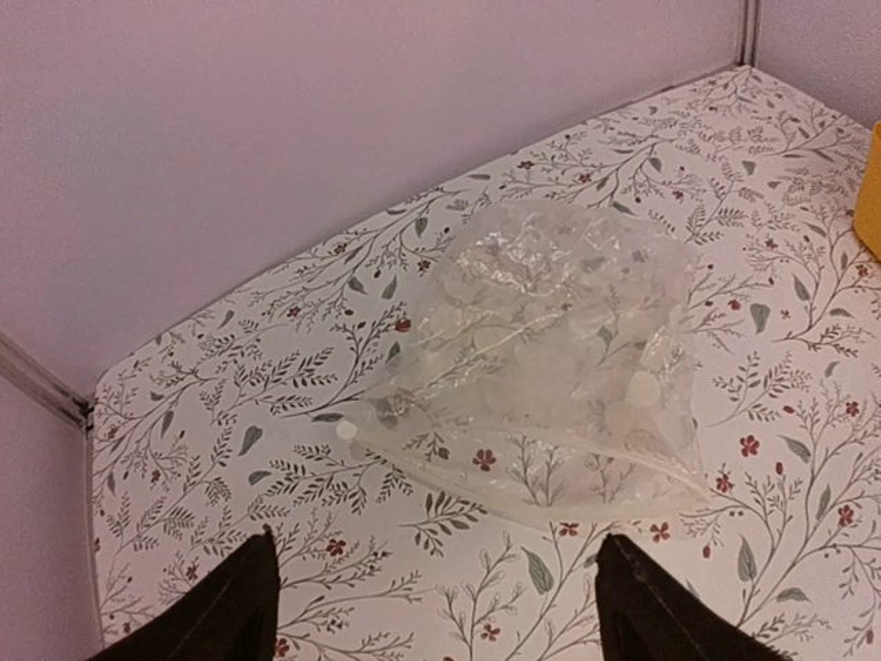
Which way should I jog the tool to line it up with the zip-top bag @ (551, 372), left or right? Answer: right
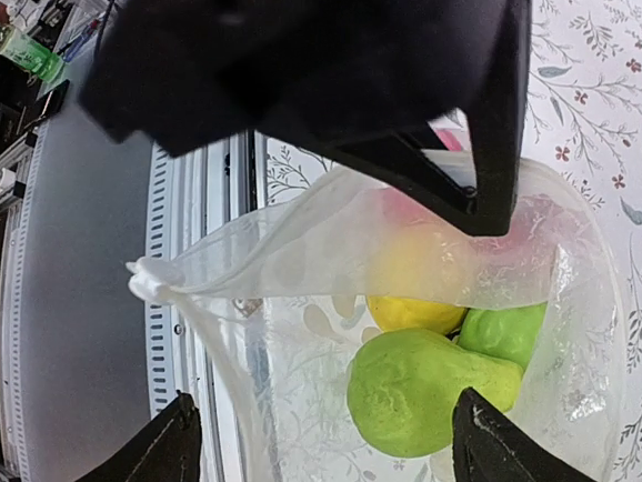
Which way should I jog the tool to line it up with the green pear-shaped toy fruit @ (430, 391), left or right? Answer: right
